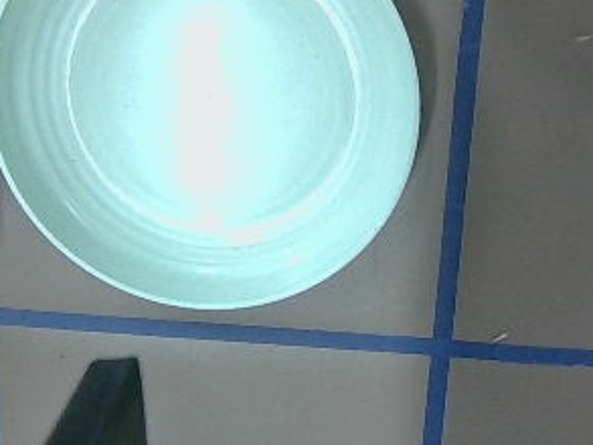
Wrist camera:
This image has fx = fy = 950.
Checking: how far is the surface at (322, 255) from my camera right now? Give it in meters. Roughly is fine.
About 0.45m from the camera.
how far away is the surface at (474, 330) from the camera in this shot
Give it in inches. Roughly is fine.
Maybe 19in.
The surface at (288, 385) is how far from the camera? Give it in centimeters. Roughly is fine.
Around 50cm.
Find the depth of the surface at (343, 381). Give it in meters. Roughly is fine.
That's 0.50m.
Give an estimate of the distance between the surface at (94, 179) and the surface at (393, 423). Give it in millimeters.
roughly 200mm
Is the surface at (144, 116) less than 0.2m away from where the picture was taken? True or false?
False.
